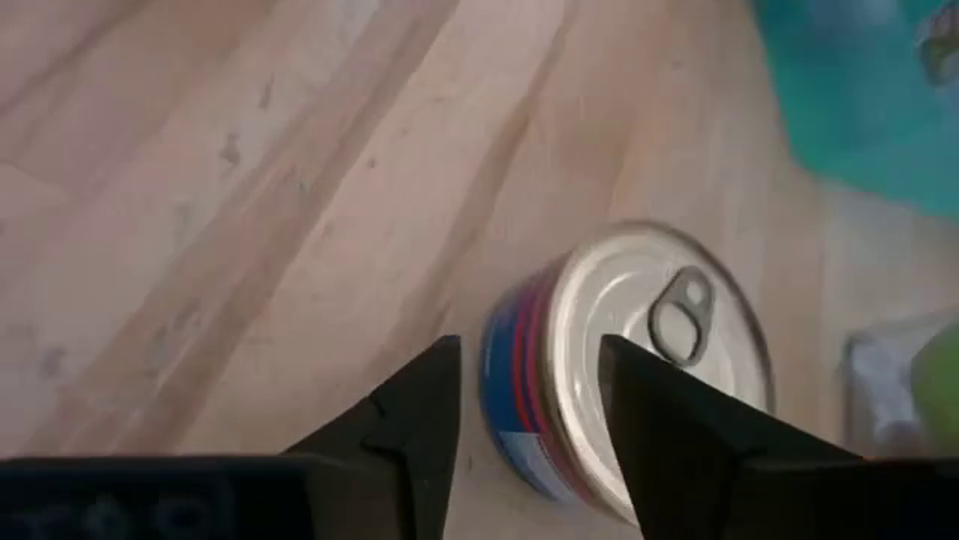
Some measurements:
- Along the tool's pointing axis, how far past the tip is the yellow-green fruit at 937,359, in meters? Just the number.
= 0.10
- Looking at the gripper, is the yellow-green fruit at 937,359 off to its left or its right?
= right
